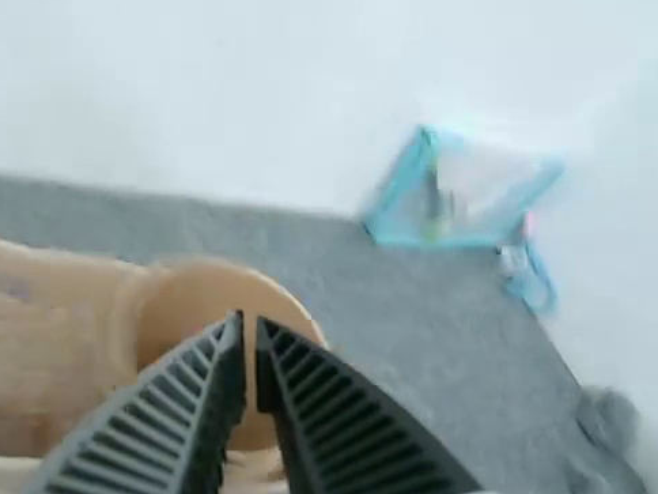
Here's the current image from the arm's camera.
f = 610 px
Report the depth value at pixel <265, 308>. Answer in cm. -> Pixel <265, 308> sits about 25.0 centimeters away.
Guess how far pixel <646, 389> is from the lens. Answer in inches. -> Pixel <646, 389> sits about 23.9 inches away.
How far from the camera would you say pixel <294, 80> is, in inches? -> Maybe 17.7 inches.
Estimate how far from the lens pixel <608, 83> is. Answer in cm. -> Pixel <608, 83> sits about 59.5 centimeters away.
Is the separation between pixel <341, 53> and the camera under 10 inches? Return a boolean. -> False
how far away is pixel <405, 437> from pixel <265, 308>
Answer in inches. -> Looks like 6.4 inches.
